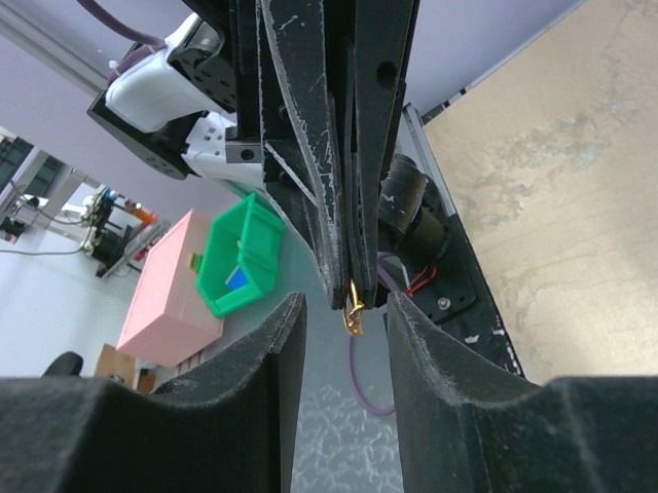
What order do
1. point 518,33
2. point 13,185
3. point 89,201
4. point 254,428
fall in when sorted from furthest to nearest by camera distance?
point 89,201, point 13,185, point 518,33, point 254,428

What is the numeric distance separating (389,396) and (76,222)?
1469 mm

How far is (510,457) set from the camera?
4.2cm

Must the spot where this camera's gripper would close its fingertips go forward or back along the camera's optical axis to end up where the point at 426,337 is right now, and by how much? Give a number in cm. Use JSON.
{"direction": "back", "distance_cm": 5.1}

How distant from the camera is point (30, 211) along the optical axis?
1.18 metres

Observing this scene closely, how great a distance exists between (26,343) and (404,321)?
2.87 meters

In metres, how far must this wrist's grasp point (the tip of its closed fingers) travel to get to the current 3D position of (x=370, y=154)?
0.05

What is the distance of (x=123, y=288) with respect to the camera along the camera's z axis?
2.83 metres

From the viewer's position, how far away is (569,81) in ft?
1.69

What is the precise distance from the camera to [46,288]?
2.57 meters

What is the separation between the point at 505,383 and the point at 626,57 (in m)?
0.55

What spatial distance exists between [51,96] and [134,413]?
83.1 centimetres

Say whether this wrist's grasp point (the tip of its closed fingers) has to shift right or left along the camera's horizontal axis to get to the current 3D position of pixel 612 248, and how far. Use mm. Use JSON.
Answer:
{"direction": "right", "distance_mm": 247}

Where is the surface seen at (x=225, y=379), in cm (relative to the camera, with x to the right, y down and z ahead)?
(-1.7, 2.3, 7.6)

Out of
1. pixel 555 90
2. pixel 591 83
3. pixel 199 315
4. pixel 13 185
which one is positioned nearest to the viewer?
pixel 591 83

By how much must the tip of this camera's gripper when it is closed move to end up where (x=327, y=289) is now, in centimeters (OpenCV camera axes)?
(-0.6, -0.3, 0.6)

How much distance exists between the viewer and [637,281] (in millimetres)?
356

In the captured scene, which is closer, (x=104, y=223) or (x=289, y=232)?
(x=289, y=232)

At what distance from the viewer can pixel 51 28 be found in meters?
0.61

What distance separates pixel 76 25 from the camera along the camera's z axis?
60.9 centimetres

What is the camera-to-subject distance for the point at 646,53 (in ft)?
1.50

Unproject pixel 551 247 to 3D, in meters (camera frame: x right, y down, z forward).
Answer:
(0.219, 0.001, 0.428)

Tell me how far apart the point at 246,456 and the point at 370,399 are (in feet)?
1.47

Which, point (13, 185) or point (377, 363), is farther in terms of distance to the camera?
point (13, 185)

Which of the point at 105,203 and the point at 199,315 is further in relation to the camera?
the point at 105,203

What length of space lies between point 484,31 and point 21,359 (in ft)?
8.80

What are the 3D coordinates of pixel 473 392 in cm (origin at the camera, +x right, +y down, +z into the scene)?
(2.2, 2.3, 6.7)
